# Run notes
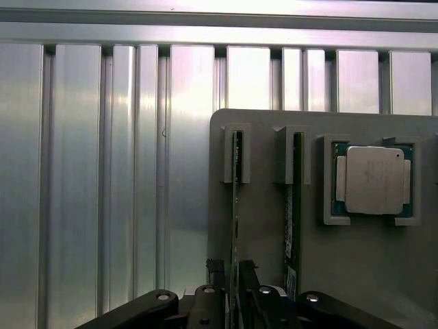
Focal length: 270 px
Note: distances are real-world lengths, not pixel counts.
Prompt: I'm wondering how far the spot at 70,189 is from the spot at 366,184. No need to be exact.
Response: approximately 19cm

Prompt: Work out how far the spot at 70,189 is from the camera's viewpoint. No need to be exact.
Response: approximately 18cm

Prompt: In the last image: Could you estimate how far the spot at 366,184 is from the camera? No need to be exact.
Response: approximately 17cm

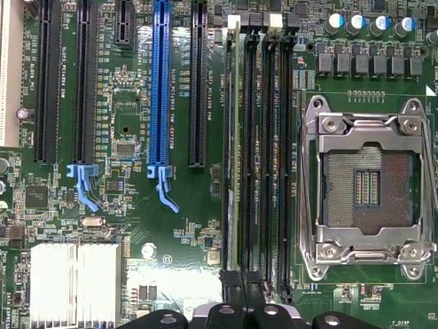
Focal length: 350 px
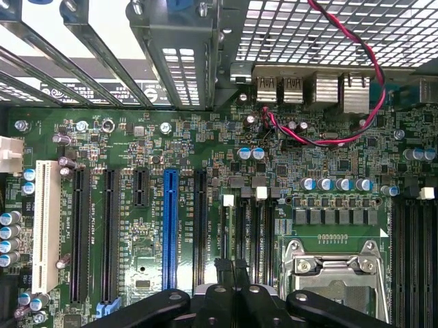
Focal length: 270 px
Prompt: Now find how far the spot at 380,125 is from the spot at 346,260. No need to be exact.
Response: approximately 10cm

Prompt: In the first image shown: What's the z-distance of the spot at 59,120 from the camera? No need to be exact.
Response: approximately 18cm

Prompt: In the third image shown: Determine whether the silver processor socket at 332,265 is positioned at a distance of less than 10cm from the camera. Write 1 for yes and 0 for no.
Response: 0

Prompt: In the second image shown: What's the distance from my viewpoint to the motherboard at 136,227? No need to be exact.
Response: approximately 19cm

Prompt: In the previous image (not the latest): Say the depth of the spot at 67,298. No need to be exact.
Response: approximately 18cm

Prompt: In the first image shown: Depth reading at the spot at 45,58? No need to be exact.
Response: approximately 19cm

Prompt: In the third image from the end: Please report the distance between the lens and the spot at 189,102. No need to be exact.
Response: approximately 19cm

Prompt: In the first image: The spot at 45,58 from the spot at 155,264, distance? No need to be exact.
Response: approximately 16cm

